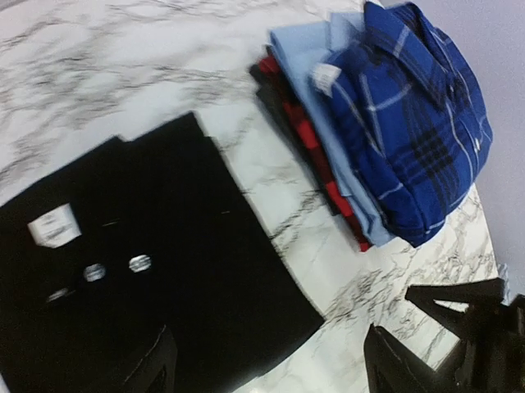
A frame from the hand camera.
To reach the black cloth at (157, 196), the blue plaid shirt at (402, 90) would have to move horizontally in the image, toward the left.
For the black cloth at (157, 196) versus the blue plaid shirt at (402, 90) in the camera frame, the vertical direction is down.
